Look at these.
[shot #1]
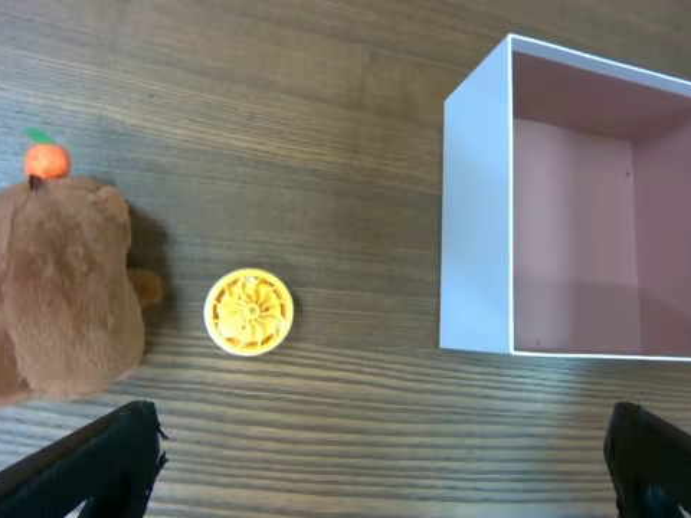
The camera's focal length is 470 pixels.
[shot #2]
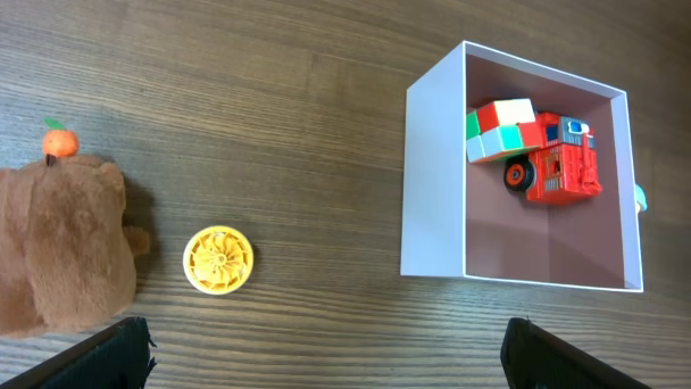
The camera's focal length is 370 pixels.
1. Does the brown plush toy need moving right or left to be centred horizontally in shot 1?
right
